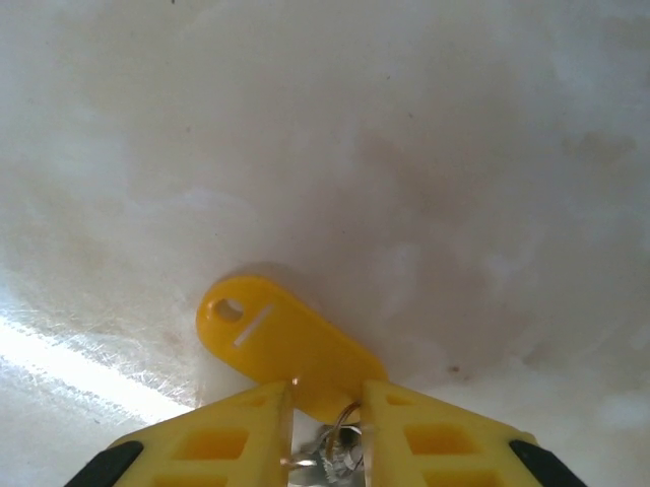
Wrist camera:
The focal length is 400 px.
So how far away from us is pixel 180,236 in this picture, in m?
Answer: Approximately 0.083 m.
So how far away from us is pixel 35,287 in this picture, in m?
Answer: Approximately 0.083 m.
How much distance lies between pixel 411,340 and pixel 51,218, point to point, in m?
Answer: Approximately 0.083 m.
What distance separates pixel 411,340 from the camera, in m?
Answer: Approximately 0.096 m.
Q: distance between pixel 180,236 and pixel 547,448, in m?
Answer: Approximately 0.113 m.
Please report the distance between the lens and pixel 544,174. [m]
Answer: Approximately 0.089 m.
